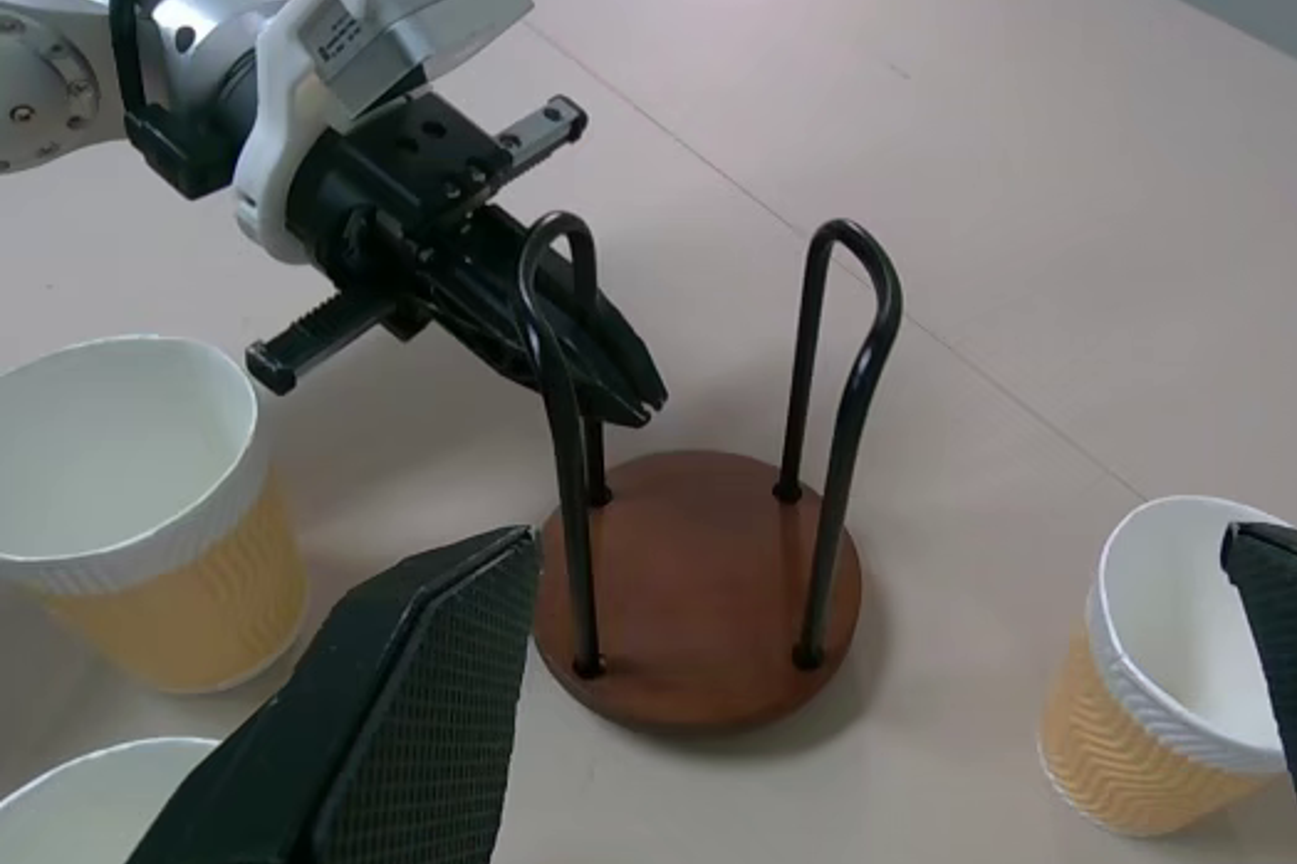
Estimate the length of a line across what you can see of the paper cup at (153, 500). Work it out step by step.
True size ~ 9.5 cm
Edge pixels: (153, 337), (153, 684)
Size in pixels = 684 - 337 = 347 px
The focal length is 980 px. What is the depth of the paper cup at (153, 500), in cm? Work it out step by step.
Depth = focal length * true size / size in pixels = 980 * 9.5 / 347 = 26.8 cm
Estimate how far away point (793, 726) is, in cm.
29.9
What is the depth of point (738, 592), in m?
0.315
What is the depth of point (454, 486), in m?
0.333
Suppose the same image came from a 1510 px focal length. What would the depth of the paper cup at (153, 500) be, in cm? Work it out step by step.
Depth = focal length * true size / size in pixels = 1510 * 9.5 / 347 = 41.3 cm
